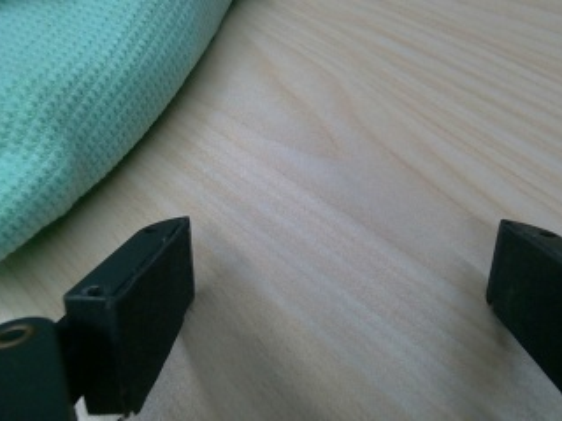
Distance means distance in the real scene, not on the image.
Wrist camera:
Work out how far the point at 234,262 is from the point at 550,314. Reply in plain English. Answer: Estimated: 0.075 m.
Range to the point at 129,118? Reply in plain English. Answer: Estimated at 0.122 m.
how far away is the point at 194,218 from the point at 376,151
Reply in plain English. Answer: Best guess: 0.062 m.
